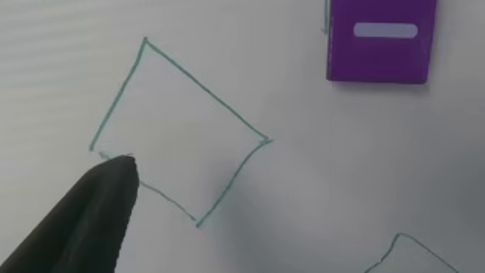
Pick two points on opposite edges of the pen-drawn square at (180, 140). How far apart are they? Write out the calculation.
Physical span ≈ 5.0 cm
Edges: (118, 94), (233, 180)
Span in pixels = √((233 - 118)² + (180 - 94)²) = 144 px
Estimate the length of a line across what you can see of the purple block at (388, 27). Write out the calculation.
Physical span ≈ 2.9 cm
Edges: (329, 26), (433, 29)
Span in pixels = √((433 - 329)² + (29 - 26)²) = 104 px
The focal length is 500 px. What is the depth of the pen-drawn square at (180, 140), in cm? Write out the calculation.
Depth = focal length · physical span / span in pixels = 500 · 5.0 / 144 = 17.4 cm
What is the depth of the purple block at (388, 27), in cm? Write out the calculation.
Depth = focal length · physical span / span in pixels = 500 · 2.9 / 104 = 13.9 cm
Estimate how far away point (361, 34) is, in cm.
14.1
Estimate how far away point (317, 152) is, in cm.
17.3
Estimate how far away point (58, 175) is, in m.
0.185
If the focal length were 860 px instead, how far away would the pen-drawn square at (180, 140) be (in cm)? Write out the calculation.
Depth = focal length · physical span / span in pixels = 860 · 5.0 / 144 = 29.9 cm
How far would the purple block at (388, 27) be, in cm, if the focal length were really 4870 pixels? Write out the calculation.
Depth = focal length · physical span / span in pixels = 4870 · 2.9 / 104 = 135.8 cm
